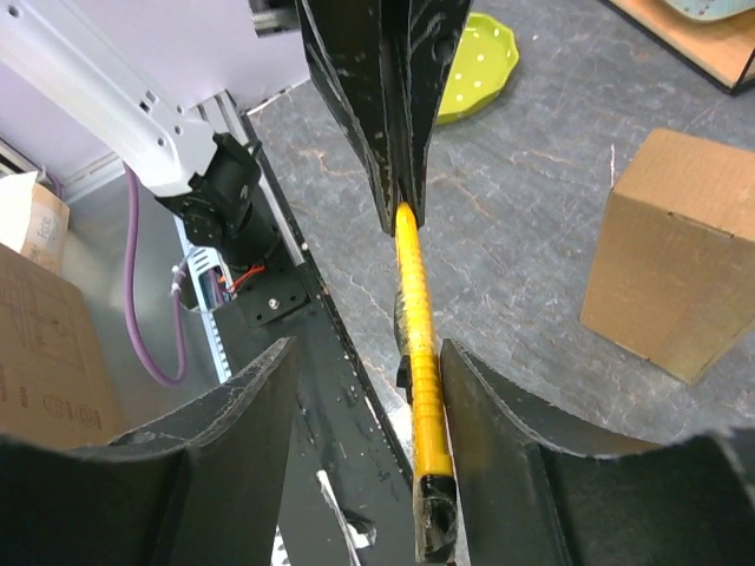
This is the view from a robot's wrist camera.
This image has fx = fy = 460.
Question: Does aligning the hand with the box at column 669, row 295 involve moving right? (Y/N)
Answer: Y.

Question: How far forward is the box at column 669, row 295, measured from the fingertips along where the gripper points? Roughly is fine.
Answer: Around 10 centimeters.

